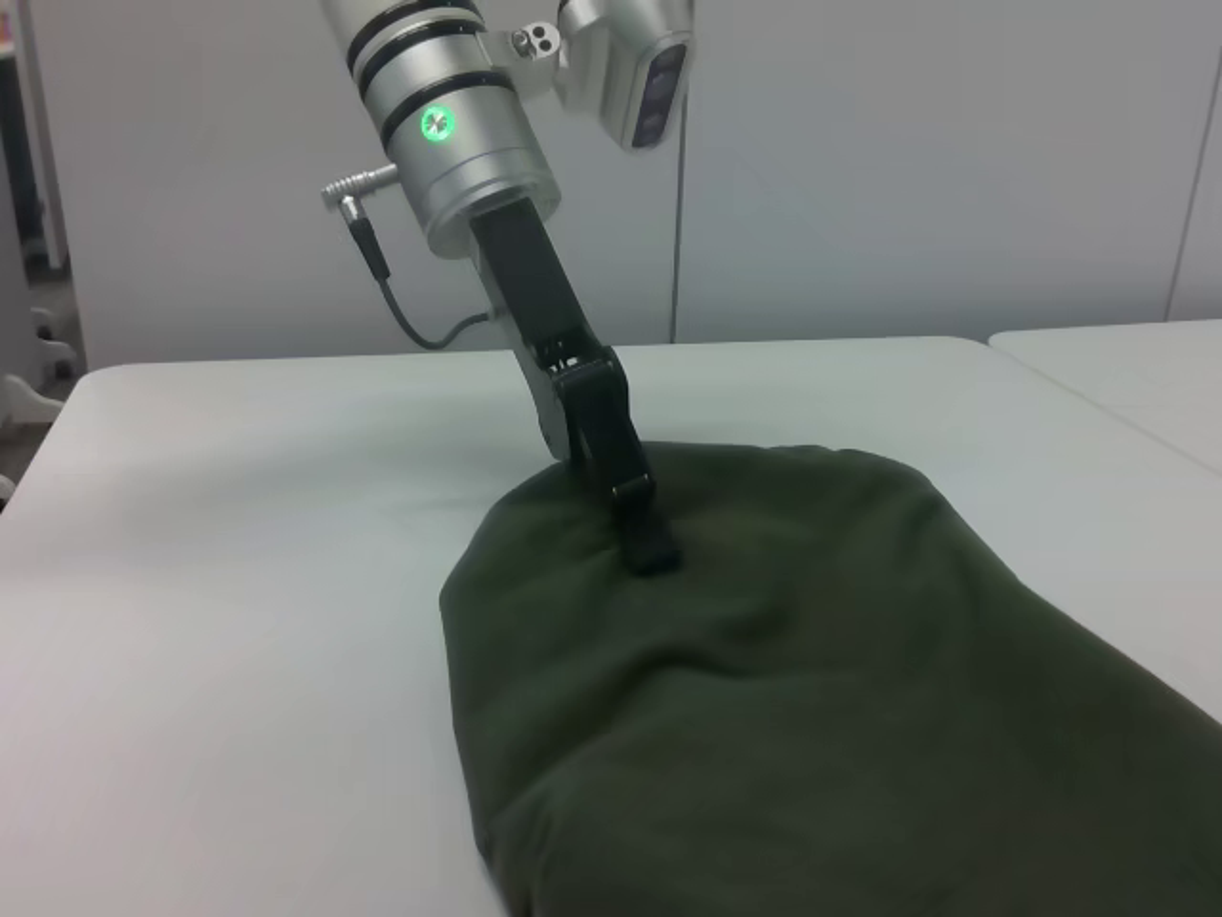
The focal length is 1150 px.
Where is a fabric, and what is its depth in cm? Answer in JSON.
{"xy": [837, 717], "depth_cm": 37.7}
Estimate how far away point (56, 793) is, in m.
0.347
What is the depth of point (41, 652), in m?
0.418
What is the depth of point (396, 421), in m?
0.642
